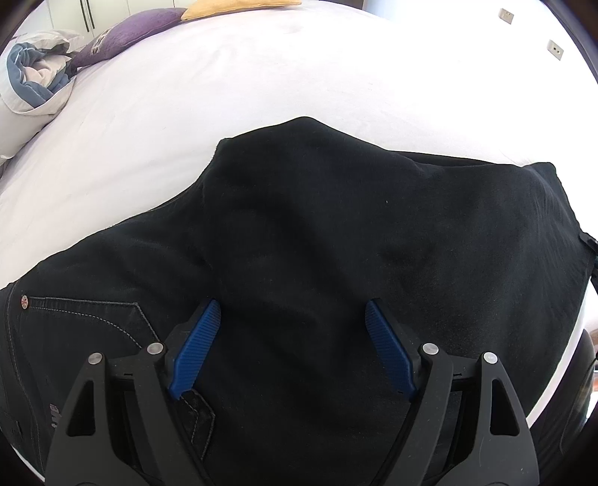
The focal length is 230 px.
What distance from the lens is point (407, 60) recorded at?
8.54 inches

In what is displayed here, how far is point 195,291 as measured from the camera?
0.125m

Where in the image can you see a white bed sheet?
(261, 74)

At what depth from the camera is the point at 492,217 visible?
128 mm

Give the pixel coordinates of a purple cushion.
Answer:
(130, 30)

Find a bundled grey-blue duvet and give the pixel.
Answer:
(38, 74)

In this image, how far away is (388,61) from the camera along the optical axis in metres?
0.210

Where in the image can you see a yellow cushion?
[231, 6]

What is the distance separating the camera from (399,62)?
21.0 centimetres

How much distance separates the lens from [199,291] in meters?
0.125
